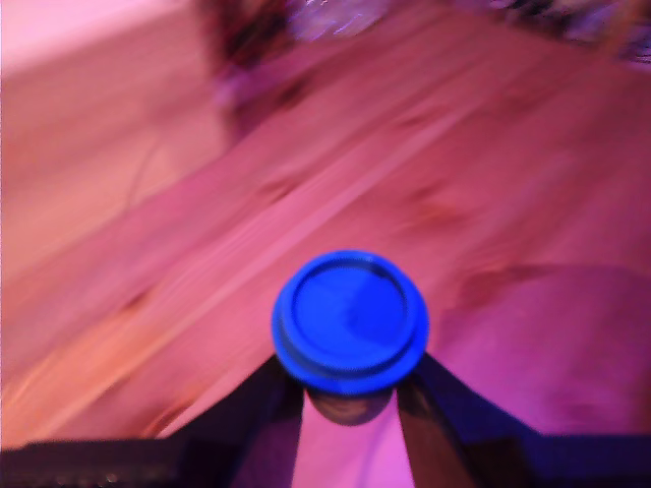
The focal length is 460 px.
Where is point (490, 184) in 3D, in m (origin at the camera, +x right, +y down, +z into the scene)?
(0.132, -0.052, 0.374)

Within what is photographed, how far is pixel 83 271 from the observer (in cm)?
32.2

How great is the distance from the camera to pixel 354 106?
0.450m

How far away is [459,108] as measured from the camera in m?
0.445

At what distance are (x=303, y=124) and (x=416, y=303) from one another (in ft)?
1.186

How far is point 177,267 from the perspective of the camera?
1.059 ft

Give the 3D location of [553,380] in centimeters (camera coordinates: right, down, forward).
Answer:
(12.9, 7.6, 26.5)

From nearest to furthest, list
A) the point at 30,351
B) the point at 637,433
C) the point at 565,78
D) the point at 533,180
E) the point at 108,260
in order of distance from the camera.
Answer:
the point at 637,433
the point at 30,351
the point at 108,260
the point at 533,180
the point at 565,78

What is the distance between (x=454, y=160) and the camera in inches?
15.55

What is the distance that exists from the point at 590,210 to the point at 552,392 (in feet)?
0.529

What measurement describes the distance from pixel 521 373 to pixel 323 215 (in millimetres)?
175

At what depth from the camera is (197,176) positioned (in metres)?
0.385

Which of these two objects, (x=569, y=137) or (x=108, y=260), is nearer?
(x=108, y=260)

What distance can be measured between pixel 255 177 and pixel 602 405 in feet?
0.945

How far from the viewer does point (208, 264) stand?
324 millimetres

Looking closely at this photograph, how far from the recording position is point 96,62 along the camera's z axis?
0.924 ft

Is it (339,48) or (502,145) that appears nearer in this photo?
(502,145)

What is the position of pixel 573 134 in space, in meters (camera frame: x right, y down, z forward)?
(0.220, -0.102, 0.415)

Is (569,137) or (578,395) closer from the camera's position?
(578,395)

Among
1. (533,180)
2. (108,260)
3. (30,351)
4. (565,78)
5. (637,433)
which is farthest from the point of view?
(565,78)

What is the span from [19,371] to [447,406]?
0.284 metres

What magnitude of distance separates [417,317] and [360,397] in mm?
20

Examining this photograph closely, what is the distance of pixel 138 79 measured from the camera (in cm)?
30.9
